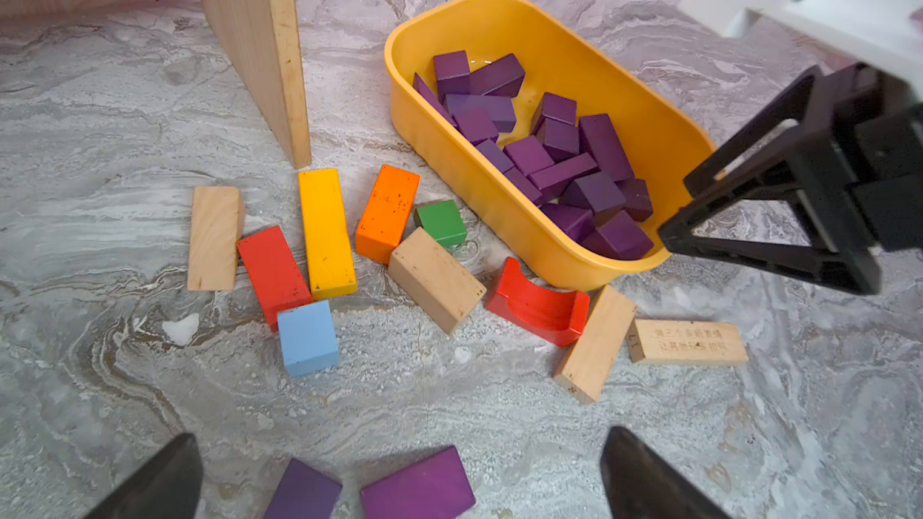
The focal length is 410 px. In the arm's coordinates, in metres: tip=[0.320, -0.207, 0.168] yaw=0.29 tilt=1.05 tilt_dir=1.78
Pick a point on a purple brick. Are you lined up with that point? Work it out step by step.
Purple brick: at (422, 497)
Where the gripper would land if it went straight down: (364, 479)
Gap right in the picture ≈ 0.030 m
Gap up in the picture ≈ -0.008 m
Picture right, in the arm's axes = (cos(yaw), sin(yaw)) = (cos(0.29), sin(0.29)) = (0.958, 0.286)
Picture up, in the arm's axes = (-sin(yaw), cos(yaw)) = (-0.286, 0.958)
Move = gap right · picture right + gap up · picture up = 0.030 · (0.958, 0.286) + (-0.008) · (-0.286, 0.958) = (0.031, 0.001) m
New position = tip + move = (0.320, -0.207) + (0.031, 0.001) = (0.351, -0.206) m
Length of the move = √(0.031² + 0.001²) = 0.031 m
Lined up (within 0.02 m)? 0.031 ≥ 0.02, so no
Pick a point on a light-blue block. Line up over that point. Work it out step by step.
Light-blue block: at (308, 340)
Where the gripper would land if it went straight down: (364, 479)
Gap right in the picture ≈ -0.036 m
Gap up in the picture ≈ 0.062 m
Picture right, in the arm's axes = (cos(yaw), sin(yaw)) = (cos(0.29), sin(0.29)) = (0.958, 0.286)
Picture up, in the arm's axes = (-sin(yaw), cos(yaw)) = (-0.286, 0.958)
Move = gap right · picture right + gap up · picture up = -0.036 · (0.958, 0.286) + 0.062 · (-0.286, 0.958) = (-0.052, 0.049) m
New position = tip + move = (0.320, -0.207) + (-0.052, 0.049) = (0.268, -0.158) m
Length of the move = √((-0.052)² + 0.049²) = 0.071 m
Already lined up (within 0.02 m)? 0.071 ≥ 0.02, so no
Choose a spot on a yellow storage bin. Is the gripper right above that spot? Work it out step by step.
Yellow storage bin: at (490, 24)
Where the gripper would land if it went straight down: (364, 479)
Gap right in the picture ≈ 0.097 m
Gap up in the picture ≈ 0.334 m
Picture right, in the arm's axes = (cos(yaw), sin(yaw)) = (cos(0.29), sin(0.29)) = (0.958, 0.286)
Picture up, in the arm's axes = (-sin(yaw), cos(yaw)) = (-0.286, 0.958)
Move = gap right · picture right + gap up · picture up = 0.097 · (0.958, 0.286) + 0.334 · (-0.286, 0.958) = (-0.003, 0.348) m
New position = tip + move = (0.320, -0.207) + (-0.003, 0.348) = (0.317, 0.141) m
Length of the move = √((-0.003)² + 0.348²) = 0.348 m
Lined up (within 0.02 m)? 0.348 ≥ 0.02, so no
